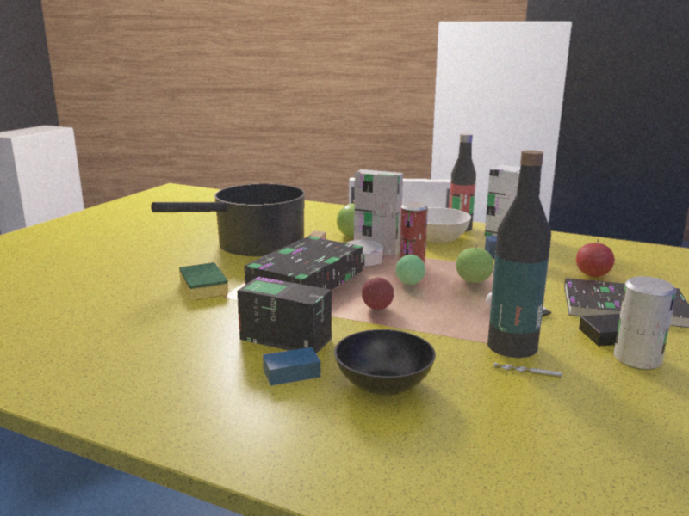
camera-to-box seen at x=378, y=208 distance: 1.36 metres.
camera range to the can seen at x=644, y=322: 0.89 metres.
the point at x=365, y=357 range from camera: 0.92 metres.
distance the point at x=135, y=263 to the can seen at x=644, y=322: 0.96 metres.
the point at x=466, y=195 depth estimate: 1.51 metres.
